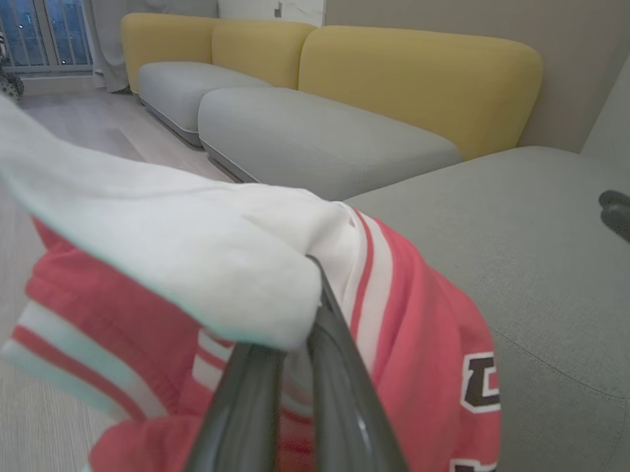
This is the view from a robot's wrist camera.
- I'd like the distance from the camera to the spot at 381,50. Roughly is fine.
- 1.3 m.
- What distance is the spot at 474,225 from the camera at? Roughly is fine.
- 0.6 m.
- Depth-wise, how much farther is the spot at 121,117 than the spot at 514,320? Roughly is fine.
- 1.8 m.
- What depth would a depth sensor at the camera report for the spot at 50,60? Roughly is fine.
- 2.7 m.
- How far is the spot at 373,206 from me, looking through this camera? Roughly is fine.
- 0.6 m.
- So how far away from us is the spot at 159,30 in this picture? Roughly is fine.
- 2.3 m.
